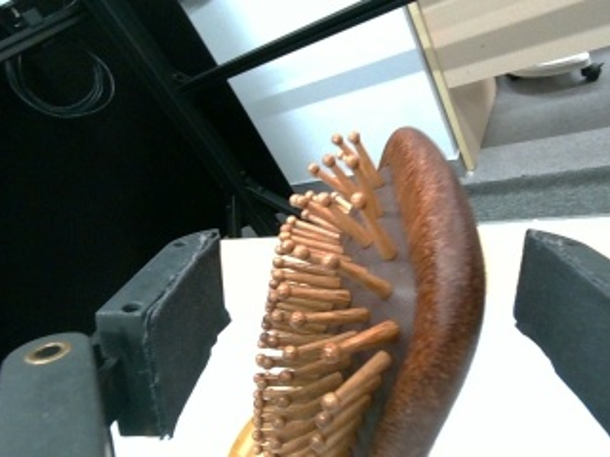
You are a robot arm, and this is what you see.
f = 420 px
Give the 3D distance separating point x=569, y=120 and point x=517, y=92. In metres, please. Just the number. 0.4
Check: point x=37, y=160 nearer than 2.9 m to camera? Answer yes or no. yes
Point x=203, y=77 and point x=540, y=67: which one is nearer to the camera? point x=203, y=77
